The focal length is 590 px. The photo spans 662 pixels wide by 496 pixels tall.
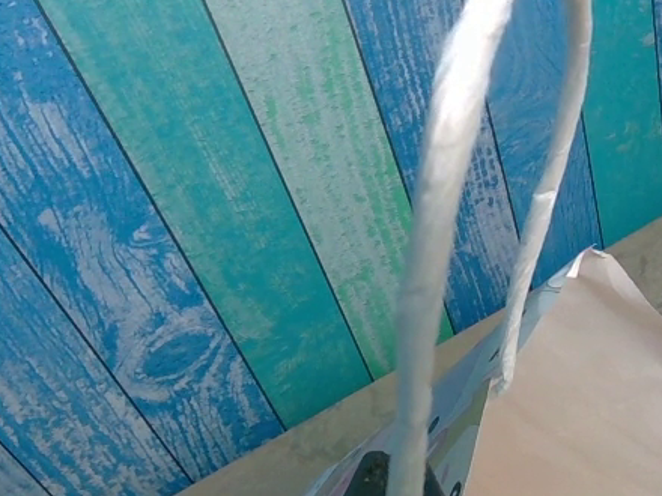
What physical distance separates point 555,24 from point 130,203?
0.382m

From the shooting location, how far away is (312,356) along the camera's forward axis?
1.768 ft

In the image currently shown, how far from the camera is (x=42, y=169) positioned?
0.421m

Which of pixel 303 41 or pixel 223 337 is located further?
pixel 223 337

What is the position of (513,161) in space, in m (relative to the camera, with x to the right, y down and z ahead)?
(0.170, -0.080, 0.536)

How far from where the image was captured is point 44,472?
495mm

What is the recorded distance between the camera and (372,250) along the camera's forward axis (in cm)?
52.2

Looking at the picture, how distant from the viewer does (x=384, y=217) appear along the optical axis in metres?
0.515

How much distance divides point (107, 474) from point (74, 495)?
0.103 feet

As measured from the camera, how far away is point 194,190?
45.8 centimetres

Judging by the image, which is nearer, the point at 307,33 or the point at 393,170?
the point at 307,33

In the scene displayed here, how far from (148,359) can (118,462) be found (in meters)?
0.100

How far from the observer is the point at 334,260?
1.687 feet

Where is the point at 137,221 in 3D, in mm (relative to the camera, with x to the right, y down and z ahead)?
(-142, -19, 453)

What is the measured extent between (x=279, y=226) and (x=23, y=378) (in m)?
0.226

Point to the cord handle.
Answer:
(432, 217)

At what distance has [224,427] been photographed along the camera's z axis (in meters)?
0.535

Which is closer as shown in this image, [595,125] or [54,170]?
[54,170]
